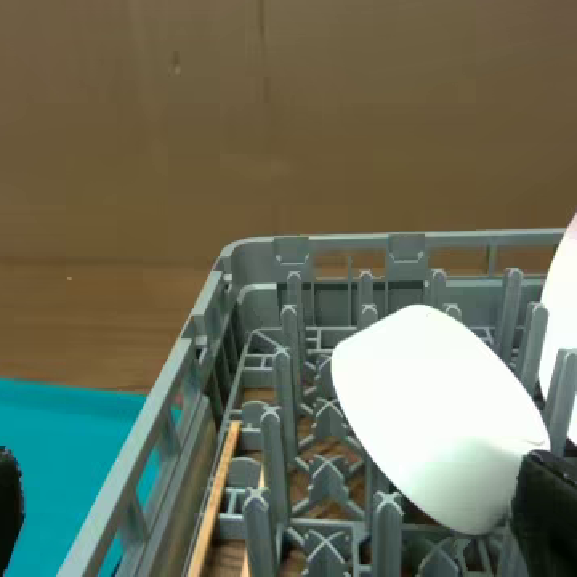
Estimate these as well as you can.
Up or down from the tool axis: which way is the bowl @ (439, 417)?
down
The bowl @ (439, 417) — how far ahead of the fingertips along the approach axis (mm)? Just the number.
107
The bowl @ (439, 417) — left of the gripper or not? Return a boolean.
false
